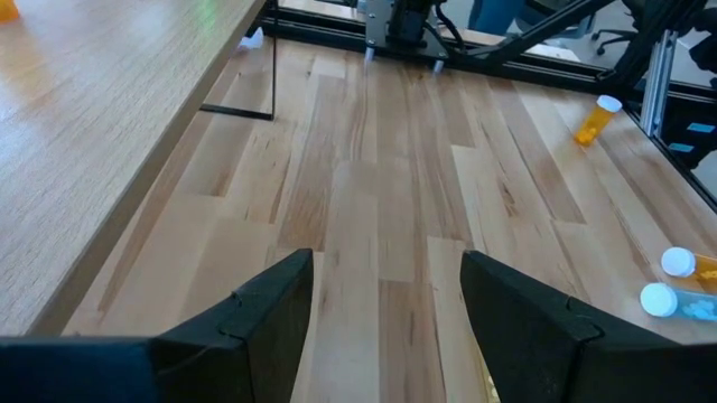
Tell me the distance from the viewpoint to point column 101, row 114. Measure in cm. 14.1 centimetres.
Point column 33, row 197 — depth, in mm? 110 millimetres.
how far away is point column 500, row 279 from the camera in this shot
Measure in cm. 8.5 centimetres.
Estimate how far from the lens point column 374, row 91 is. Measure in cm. 47.7 centimetres.
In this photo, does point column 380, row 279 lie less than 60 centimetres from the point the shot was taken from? Yes.
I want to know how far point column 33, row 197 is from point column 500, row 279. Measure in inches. 5.4 inches.
